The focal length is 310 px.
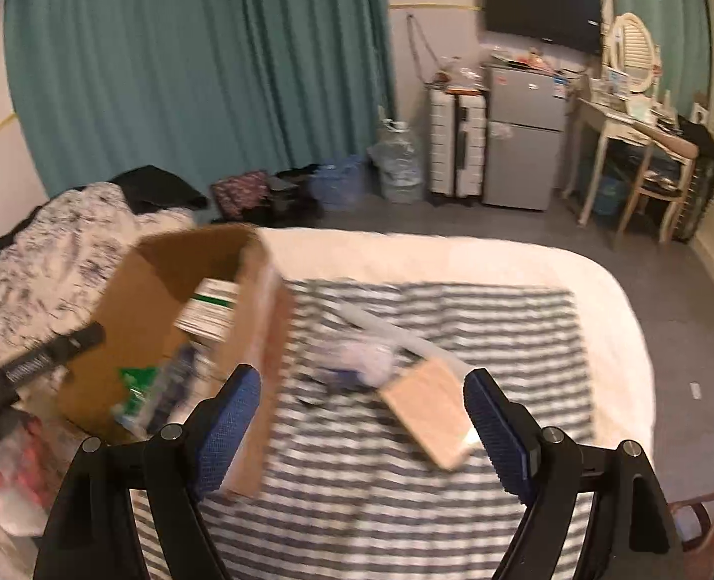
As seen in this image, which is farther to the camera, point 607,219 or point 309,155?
point 309,155

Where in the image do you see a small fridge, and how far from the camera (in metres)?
(524,140), 1.246 metres

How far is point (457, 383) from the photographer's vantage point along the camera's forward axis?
11.58 inches

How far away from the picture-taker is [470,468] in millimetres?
257

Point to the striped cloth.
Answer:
(514, 321)

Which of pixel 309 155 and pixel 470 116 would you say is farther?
pixel 309 155

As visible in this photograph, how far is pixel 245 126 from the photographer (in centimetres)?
170.8

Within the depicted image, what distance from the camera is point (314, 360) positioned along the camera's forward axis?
35.7 centimetres

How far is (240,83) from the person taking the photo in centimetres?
153.1

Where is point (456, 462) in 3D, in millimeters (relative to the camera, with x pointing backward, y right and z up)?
(-265, 99, -173)

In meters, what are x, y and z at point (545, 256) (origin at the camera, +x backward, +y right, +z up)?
(-0.429, 0.302, 0.053)

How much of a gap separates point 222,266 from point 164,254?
3.87 inches

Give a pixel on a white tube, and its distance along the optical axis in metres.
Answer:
(396,332), 0.363 metres

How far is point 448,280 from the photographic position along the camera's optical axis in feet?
1.393

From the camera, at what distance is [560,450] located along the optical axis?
0.062m

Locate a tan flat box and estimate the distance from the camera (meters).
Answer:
(431, 414), 0.277 meters

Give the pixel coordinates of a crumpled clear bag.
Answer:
(358, 358)

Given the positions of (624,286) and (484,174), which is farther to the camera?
(484,174)

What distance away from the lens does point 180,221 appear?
571 mm

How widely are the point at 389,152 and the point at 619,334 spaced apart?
4.831 ft

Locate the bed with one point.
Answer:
[614, 301]

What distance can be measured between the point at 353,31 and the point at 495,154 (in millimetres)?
1131

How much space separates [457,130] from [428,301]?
4.196ft
